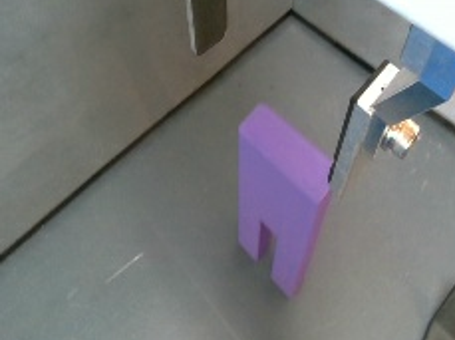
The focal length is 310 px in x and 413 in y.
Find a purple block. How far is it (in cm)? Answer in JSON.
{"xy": [283, 185], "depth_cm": 16.1}
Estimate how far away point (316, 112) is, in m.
0.313
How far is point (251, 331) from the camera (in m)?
0.215
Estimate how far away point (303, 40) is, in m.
0.365
